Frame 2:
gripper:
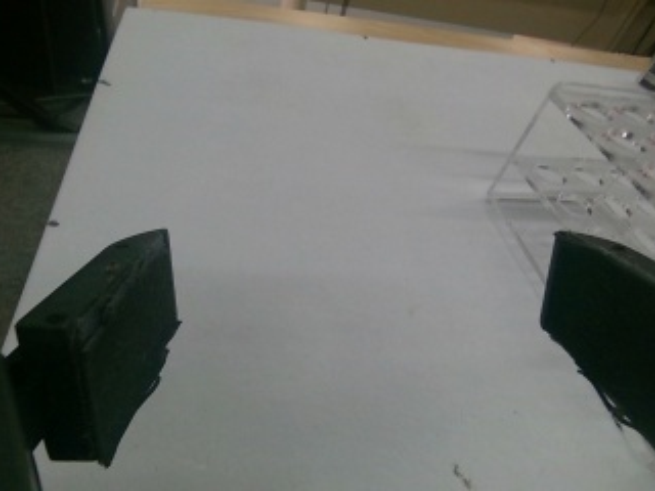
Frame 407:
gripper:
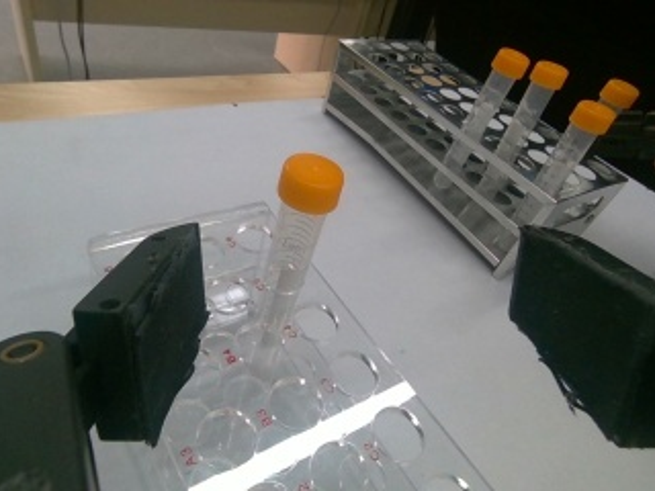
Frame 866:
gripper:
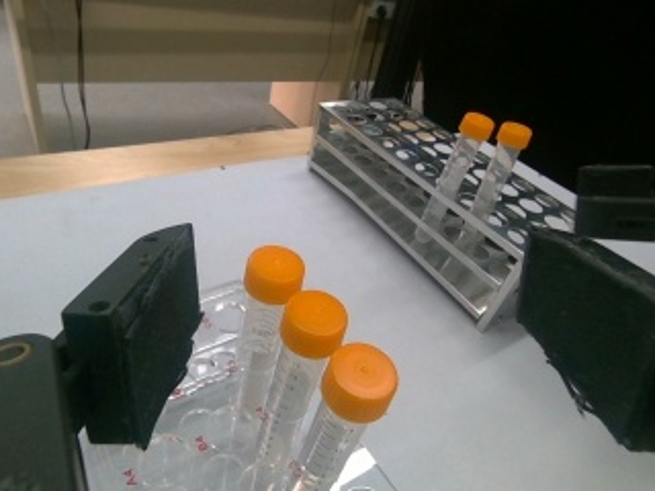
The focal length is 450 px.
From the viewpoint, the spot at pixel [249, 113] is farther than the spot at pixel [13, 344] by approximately 2.249 meters.
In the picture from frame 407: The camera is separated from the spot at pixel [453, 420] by 0.233 meters.
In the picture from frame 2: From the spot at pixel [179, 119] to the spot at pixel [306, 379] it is 0.175 meters.
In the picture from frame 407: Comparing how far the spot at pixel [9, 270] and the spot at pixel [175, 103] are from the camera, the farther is the spot at pixel [175, 103].
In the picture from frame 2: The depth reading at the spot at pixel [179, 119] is 0.259 meters.
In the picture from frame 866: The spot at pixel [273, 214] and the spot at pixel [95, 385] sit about 0.336 meters from each other.
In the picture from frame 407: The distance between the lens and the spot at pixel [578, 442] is 0.242 meters.
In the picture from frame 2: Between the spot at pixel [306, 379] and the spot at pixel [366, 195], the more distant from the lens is the spot at pixel [366, 195].
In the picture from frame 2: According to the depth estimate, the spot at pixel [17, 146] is 1.249 meters from the camera.
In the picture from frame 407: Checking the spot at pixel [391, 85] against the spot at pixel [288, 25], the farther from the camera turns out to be the spot at pixel [288, 25].
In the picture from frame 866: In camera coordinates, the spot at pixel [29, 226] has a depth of 0.316 meters.
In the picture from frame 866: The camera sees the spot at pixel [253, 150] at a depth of 0.525 meters.
